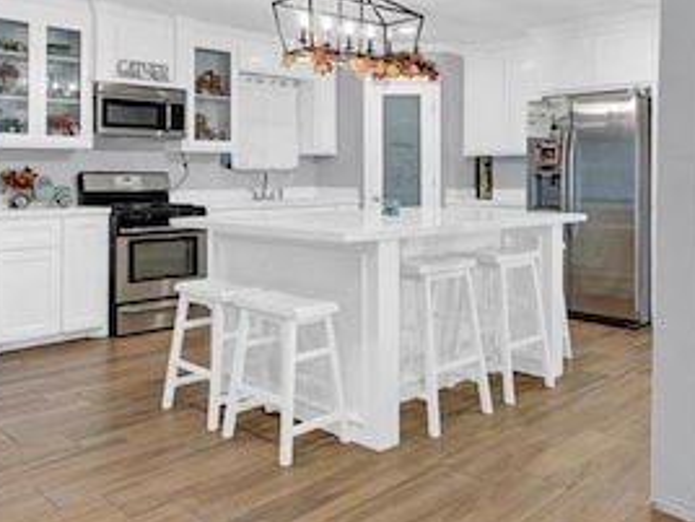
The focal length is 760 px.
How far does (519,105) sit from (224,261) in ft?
11.5

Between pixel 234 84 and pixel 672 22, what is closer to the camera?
pixel 672 22

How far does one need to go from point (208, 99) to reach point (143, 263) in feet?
4.93

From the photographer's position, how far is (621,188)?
5576mm

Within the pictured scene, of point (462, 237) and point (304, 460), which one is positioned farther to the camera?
point (462, 237)

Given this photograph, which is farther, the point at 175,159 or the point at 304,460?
the point at 175,159

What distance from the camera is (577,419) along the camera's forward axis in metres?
3.57

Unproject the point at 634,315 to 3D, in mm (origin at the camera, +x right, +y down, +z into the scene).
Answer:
(2045, 362, 5530)

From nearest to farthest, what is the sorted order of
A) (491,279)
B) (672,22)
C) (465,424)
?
(672,22)
(465,424)
(491,279)

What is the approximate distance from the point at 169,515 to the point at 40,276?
2.69 m

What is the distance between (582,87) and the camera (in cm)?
590

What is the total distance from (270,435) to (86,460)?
76 centimetres

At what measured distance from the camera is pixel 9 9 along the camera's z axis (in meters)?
4.67

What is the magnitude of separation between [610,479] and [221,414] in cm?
171

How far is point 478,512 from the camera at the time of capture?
264 centimetres

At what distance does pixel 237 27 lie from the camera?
5.86 m

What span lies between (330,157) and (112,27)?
260 centimetres

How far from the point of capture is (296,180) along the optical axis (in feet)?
23.0

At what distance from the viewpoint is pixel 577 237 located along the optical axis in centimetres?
584

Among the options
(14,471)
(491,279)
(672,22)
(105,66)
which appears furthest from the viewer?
(105,66)

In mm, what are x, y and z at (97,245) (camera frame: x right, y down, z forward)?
(-1691, -124, 5087)

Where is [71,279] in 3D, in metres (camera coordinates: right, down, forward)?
(-1.81, 0.10, 4.95)

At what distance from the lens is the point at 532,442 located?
3271 millimetres
